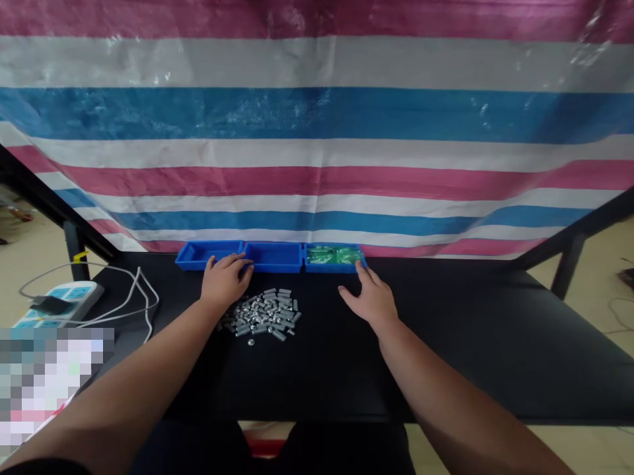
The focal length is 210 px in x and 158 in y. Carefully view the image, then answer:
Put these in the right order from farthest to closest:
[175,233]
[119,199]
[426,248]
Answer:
1. [426,248]
2. [175,233]
3. [119,199]

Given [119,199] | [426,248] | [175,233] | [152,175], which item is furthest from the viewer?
[426,248]

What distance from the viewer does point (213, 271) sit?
410mm

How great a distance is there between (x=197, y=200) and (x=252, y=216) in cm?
11.9

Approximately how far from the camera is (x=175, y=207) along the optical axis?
1.320 feet

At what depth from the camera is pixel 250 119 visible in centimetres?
28.2

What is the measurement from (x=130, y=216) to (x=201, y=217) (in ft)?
0.528

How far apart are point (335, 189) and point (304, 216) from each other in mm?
107

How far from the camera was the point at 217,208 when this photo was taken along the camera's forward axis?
0.415 metres

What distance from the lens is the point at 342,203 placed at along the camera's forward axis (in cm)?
43.6

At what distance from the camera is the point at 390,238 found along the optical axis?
1.802 feet

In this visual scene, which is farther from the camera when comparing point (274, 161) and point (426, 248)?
point (426, 248)

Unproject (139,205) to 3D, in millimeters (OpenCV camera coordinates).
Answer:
(-366, -88, 387)

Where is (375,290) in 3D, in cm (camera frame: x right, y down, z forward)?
(11.9, 14.4, 44.1)

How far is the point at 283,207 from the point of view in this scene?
431mm

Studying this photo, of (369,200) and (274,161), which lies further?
(369,200)

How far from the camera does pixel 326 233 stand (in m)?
0.519

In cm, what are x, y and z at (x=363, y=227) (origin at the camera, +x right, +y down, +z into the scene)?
(11.0, -3.2, 50.8)

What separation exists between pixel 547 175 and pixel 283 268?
56.0 cm

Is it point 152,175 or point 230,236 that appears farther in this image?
point 230,236

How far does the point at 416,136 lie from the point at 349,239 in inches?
11.92

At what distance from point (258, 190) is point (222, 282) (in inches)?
9.72

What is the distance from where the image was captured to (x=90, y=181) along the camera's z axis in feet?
1.085
